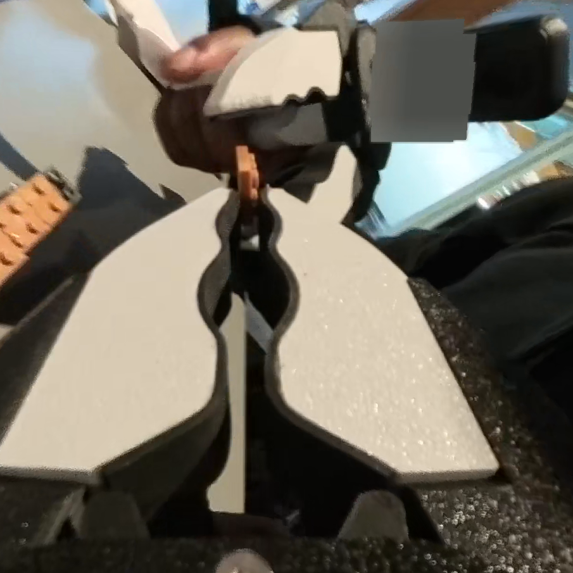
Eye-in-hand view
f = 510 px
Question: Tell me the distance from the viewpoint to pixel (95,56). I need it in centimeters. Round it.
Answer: 38 cm

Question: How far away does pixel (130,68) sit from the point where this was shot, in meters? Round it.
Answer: 0.45 m

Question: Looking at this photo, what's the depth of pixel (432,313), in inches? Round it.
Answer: 4 in

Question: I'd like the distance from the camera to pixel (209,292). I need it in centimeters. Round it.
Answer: 10 cm

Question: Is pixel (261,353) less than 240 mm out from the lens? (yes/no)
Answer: no

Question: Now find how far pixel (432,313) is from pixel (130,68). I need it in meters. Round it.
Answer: 0.45 m

